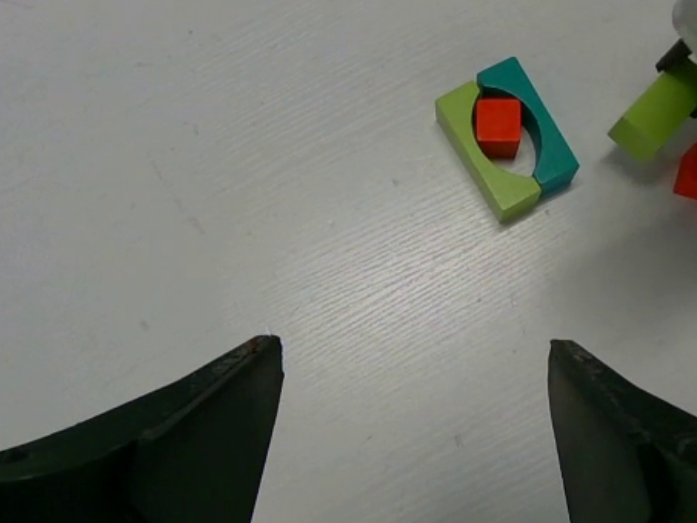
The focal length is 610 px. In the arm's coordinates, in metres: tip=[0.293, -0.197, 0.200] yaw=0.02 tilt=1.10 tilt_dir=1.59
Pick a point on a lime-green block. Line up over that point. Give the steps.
Lime-green block: pixel (671, 97)
Where the gripper would land: (426, 386)
Offset right in the picture ~ 0.125 m
Offset up in the picture ~ 0.141 m
Picture right, in the arm's axes = (cos(yaw), sin(yaw)) = (cos(0.02), sin(0.02)) = (1.000, 0.020)
Picture up, in the arm's axes = (-sin(yaw), cos(yaw)) = (-0.020, 1.000)
Move = offset right * picture right + offset up * picture up = 0.125 * (1.000, 0.020) + 0.141 * (-0.020, 1.000) = (0.122, 0.143) m
New position = tip + move = (0.293, -0.197) + (0.122, 0.143) = (0.415, -0.054) m
Distance to move = sqrt(0.122**2 + 0.143**2) = 0.188 m
Already lined up (within 0.02 m)? 0.188 >= 0.02, so no
